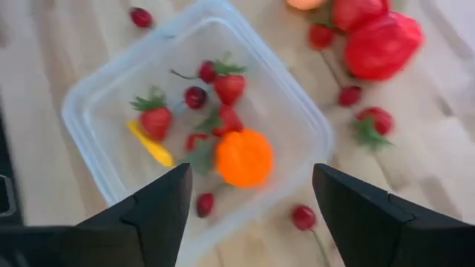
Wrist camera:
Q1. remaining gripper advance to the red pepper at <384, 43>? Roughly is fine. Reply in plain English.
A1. In the gripper's forward direction, the gap from the tips to the red pepper at <384, 43> measures 12 cm.

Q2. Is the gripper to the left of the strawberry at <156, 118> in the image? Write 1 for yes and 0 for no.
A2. 0

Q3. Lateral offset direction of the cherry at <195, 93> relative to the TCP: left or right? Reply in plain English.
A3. With respect to the fingers, the cherry at <195, 93> is located on the left.

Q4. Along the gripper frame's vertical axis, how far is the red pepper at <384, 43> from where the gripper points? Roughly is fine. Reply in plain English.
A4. For the arm to point straight at the red pepper at <384, 43>, its up/down shift in the gripper's frame is 6 cm up.

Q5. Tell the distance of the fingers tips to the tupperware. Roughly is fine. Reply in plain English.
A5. Straight-line range from the fingertips to the tupperware: 22 cm.

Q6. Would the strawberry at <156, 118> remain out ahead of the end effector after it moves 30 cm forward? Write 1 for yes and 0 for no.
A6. 0

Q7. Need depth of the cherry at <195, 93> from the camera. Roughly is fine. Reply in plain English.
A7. Along the camera's viewing axis, the cherry at <195, 93> is 24 cm out.

